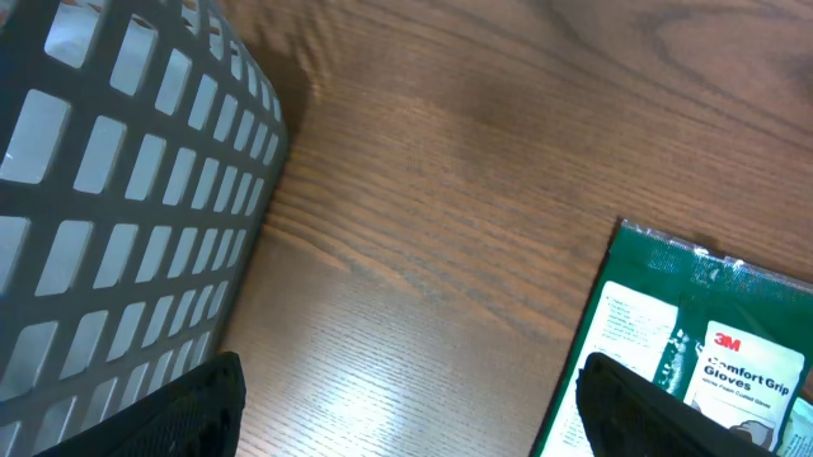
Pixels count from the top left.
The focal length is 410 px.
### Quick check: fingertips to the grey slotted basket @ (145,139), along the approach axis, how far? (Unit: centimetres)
It's 8 cm.

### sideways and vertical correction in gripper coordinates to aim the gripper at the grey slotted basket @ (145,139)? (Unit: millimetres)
It's 100 mm left and 34 mm up.

